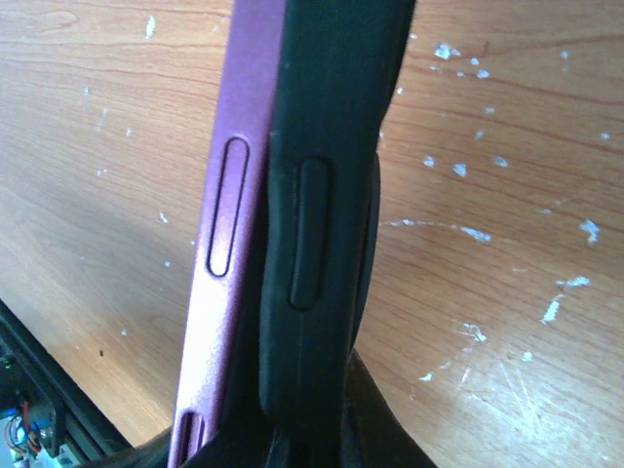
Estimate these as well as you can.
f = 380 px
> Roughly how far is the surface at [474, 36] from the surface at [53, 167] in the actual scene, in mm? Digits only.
362
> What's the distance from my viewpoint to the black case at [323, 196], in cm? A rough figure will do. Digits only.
5
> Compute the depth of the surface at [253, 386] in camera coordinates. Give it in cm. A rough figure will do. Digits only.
6
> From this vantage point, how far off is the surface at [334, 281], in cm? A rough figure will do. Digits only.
6
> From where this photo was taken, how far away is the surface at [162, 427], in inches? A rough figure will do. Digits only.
11
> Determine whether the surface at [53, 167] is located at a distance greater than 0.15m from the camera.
Yes.
